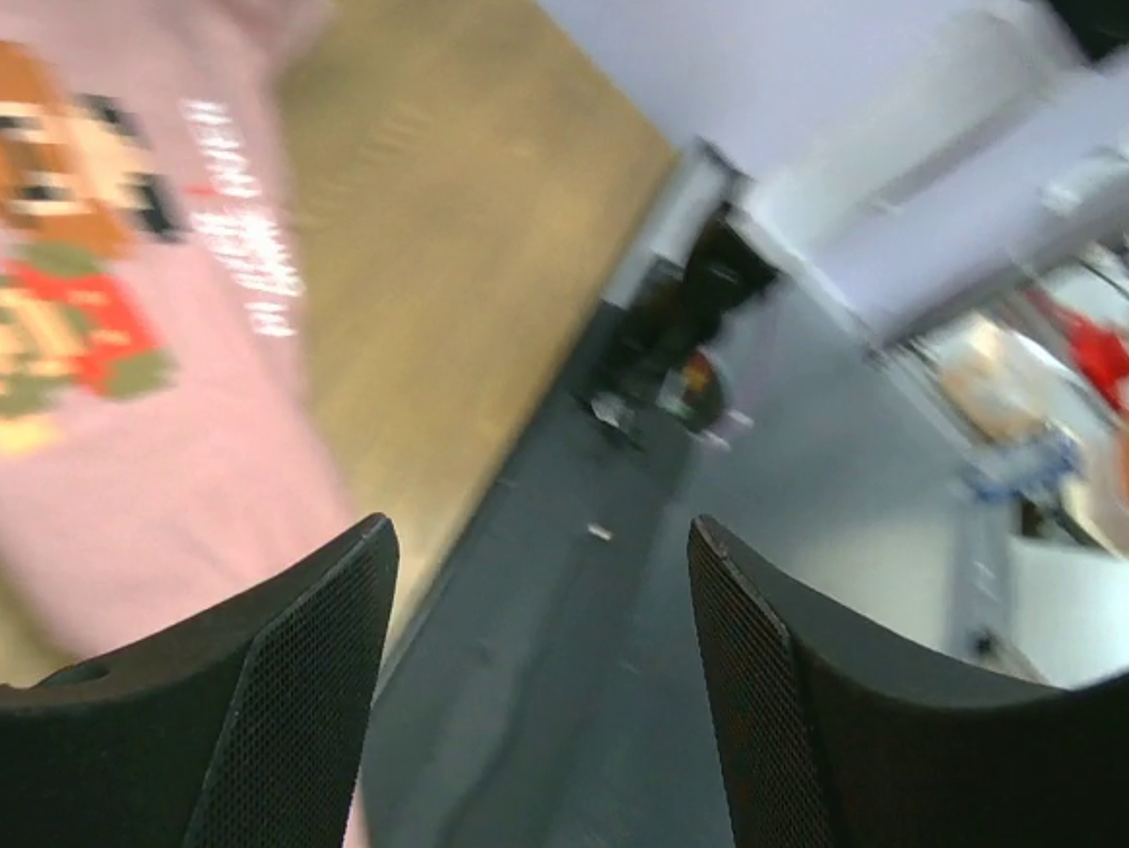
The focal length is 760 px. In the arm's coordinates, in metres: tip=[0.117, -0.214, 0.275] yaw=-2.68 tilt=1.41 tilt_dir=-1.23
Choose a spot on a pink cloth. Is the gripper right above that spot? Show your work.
Pink cloth: pixel (140, 466)
Spot straight below the gripper: (210, 704)
Gap right in the image ≈ -0.056 m
Gap up in the image ≈ 0.088 m
Image right, in the arm's axes = (cos(yaw), sin(yaw)) = (cos(-2.68), sin(-2.68)) = (-0.895, -0.445)
Image up, in the arm's axes = (-sin(yaw), cos(yaw)) = (0.445, -0.895)
Move = gap right * image right + gap up * image up = -0.056 * (-0.895, -0.445) + 0.088 * (0.445, -0.895) = (0.089, -0.054) m
New position = tip + move = (0.117, -0.214) + (0.089, -0.054) = (0.206, -0.268) m
Distance to move = sqrt(0.089^2 + (-0.054)^2) = 0.104 m
Lined up (within 0.02 m)? 0.104 >= 0.02, so no
